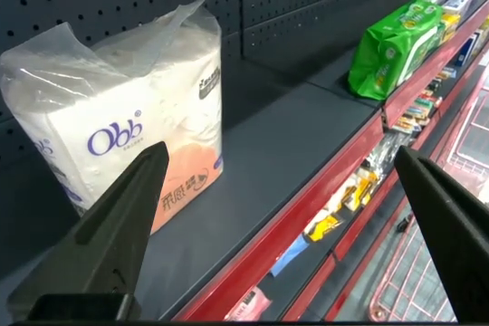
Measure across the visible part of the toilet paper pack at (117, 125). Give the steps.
Actual size ≈ 15.4 cm
Opposite edges: (31, 140), (221, 109)
Size in the image = sqrt((221 - 31)^2 + (140 - 109)^2) = 193 px
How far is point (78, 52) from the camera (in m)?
0.183
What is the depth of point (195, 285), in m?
0.281
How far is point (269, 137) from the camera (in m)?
0.431
